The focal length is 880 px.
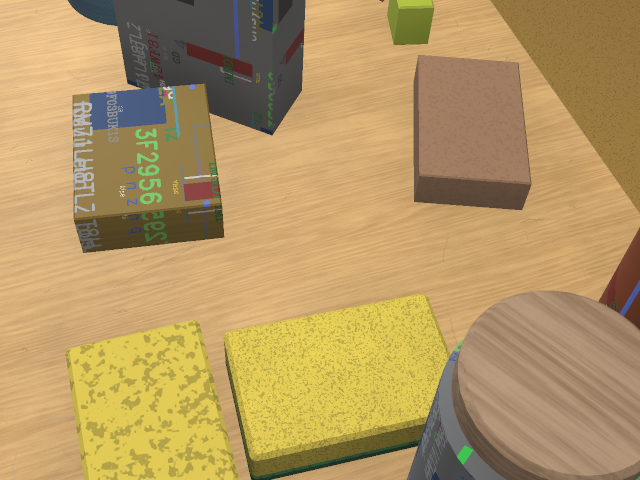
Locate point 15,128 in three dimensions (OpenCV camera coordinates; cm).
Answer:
(-16.8, -6.2, 48.8)

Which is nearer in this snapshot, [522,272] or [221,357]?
[221,357]

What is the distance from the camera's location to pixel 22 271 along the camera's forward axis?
0.43 metres

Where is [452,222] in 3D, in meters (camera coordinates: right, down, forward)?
(0.069, -0.009, 0.462)

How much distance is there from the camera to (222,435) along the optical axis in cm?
35.4

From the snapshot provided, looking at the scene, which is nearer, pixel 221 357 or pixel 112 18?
pixel 221 357

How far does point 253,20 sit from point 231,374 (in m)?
0.17

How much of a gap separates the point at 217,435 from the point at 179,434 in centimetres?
1.5

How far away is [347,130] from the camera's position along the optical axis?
0.50 metres

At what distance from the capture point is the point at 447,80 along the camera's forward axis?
19.42 inches

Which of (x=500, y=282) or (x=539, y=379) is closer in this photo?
(x=539, y=379)

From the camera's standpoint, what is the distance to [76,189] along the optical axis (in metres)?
0.43

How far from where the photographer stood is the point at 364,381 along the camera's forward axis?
0.38m

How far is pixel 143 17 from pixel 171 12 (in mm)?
20

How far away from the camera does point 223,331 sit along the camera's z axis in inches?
16.42

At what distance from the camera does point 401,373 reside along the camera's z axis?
0.38 m

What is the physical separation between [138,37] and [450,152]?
0.18 metres

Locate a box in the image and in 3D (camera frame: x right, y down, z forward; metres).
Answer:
[469, 133], at (0.080, -0.057, 0.470)
